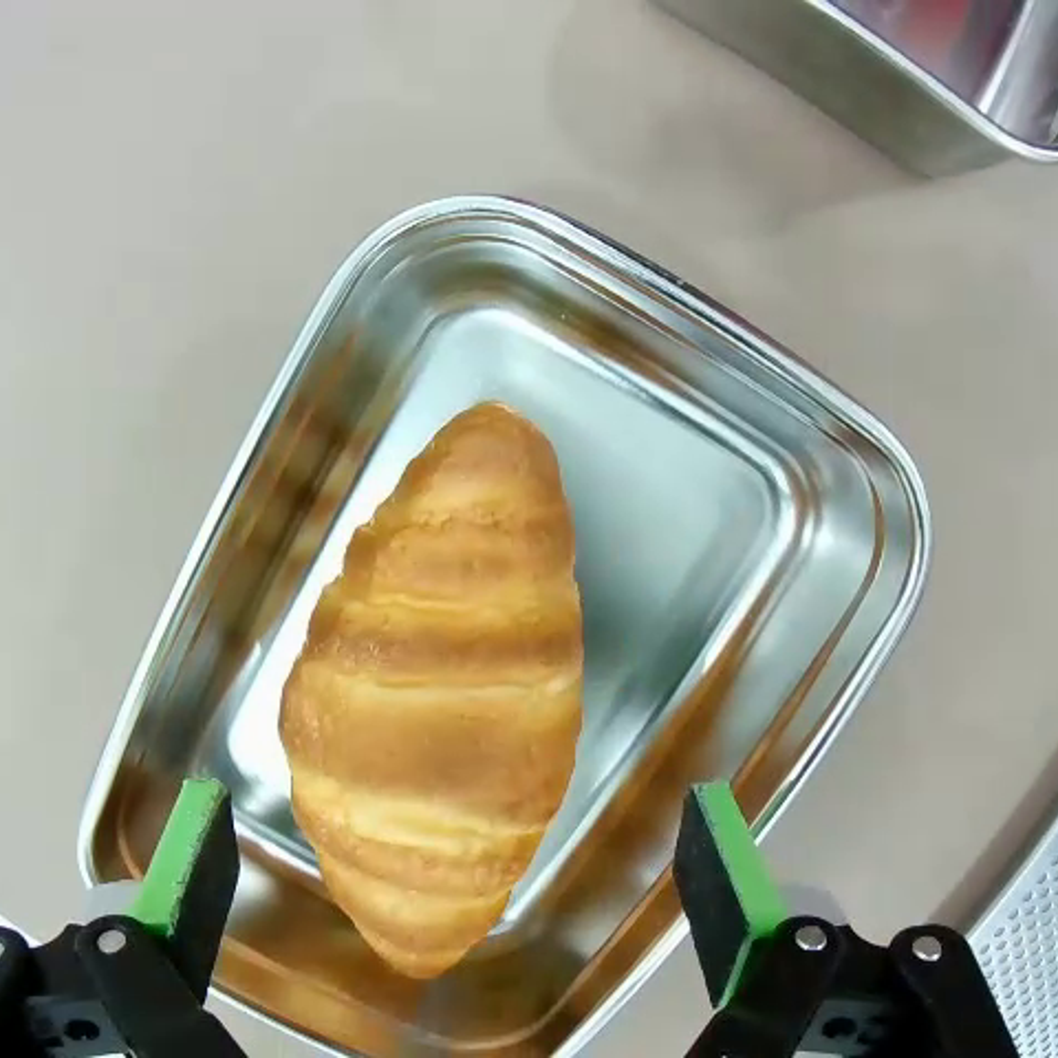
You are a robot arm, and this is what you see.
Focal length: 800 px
how wide would u say the bread at pixel (x=437, y=684) is
1: 6.3 cm
2: 11.3 cm
1
What's the camera's distance to the bread at pixel (x=437, y=684)?
1: 15.9 cm
2: 7.9 cm
3: 3.9 cm
1
Distance of the airtight container at pixel (x=803, y=474) from the lens?
1: 17.8 cm
2: 12.2 cm
3: 8.3 cm
1
